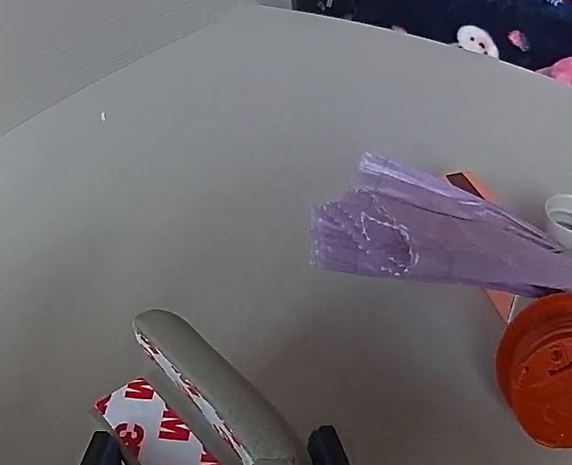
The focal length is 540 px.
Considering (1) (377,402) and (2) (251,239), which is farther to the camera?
(2) (251,239)

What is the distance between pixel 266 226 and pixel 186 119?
0.387 feet

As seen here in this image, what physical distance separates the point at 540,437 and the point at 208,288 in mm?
136

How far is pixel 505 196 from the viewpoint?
0.778 feet

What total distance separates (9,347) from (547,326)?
0.20m

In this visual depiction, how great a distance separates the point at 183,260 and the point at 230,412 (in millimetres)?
131

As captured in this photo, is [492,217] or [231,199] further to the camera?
[231,199]

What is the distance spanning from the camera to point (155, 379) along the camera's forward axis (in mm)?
126

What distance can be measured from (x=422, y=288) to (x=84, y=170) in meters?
0.20

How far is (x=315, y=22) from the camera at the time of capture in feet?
1.40

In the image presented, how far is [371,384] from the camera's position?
0.17 metres

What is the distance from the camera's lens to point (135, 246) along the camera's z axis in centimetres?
23.6

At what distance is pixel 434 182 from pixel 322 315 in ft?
0.22

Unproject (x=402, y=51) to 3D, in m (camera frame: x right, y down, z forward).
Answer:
(0.085, -0.131, 0.366)

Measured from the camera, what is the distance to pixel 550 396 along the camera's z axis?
0.13m

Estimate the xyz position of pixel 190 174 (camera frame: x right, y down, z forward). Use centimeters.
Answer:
(-4.8, -3.0, 27.4)

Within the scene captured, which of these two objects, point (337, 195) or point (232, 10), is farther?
point (232, 10)

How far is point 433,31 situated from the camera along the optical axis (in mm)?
481

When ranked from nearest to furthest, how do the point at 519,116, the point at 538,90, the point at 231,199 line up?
the point at 231,199 < the point at 519,116 < the point at 538,90

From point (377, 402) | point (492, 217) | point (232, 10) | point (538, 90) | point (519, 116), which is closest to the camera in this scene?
point (377, 402)

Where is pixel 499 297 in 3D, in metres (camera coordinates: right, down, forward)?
(0.082, 0.022, 0.193)

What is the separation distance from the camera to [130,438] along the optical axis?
0.376 feet

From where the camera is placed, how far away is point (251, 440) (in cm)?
9.6
